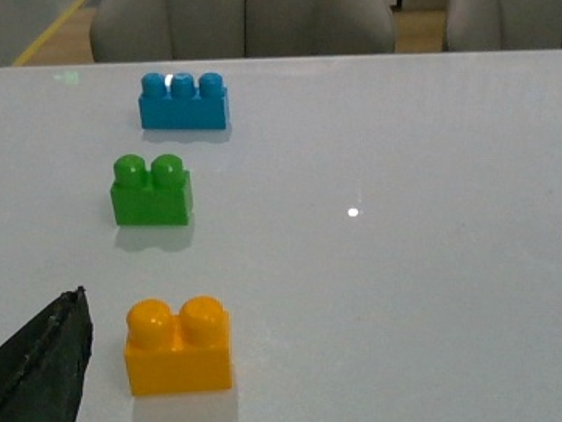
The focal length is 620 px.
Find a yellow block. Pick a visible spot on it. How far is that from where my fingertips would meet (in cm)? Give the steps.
Where the fingertips would meet: at (323, 281), depth ≈ 10.2 cm
Yellow block: at (178, 346), depth ≈ 37.4 cm
Ahead = object depth - fingertip depth = 37.4 - 10.2 = 27.2 cm
Right of the fingertips ≈ -6.4 cm
Down from the fingertips ≈ 9.7 cm
Distance = sqrt(ahead^2 + right^2 + down^2) = sqrt(27.2^2 + (-6.4)^2 + 9.7^2) = 29.6 cm
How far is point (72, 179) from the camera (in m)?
0.625
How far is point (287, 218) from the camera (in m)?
0.557
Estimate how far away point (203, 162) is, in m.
0.647
